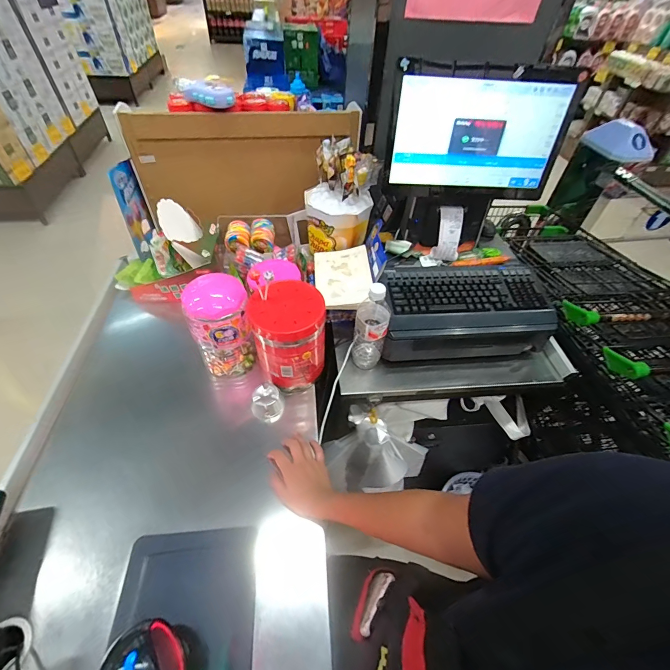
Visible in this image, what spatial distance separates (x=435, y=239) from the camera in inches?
35.14

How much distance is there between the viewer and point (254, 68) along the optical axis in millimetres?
1898

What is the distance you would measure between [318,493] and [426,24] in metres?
1.013

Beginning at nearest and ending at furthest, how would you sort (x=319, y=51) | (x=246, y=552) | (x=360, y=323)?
(x=246, y=552), (x=360, y=323), (x=319, y=51)

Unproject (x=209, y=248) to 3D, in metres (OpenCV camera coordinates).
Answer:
(-0.326, -0.223, 0.903)

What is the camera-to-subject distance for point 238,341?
0.724 metres

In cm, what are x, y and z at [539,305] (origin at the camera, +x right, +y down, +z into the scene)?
(47.9, -6.9, 81.3)

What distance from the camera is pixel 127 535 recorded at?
57.8 centimetres

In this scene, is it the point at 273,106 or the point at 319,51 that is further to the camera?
the point at 319,51

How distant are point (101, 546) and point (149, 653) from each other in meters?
0.261

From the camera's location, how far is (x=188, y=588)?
0.527 metres

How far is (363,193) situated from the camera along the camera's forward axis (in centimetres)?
89.1

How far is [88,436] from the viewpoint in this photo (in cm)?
67.5

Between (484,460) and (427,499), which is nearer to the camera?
(427,499)

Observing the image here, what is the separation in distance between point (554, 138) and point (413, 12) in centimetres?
40.7

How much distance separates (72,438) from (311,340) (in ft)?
1.633

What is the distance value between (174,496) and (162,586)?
5.56 inches

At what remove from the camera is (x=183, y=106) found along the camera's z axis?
82.3cm

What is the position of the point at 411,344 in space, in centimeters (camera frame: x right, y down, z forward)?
(17.4, 2.1, 79.3)

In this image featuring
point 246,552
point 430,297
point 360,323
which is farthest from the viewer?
point 430,297

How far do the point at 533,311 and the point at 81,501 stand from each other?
0.983 m

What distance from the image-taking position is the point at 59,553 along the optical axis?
56.3 centimetres

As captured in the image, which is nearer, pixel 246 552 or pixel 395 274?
pixel 246 552
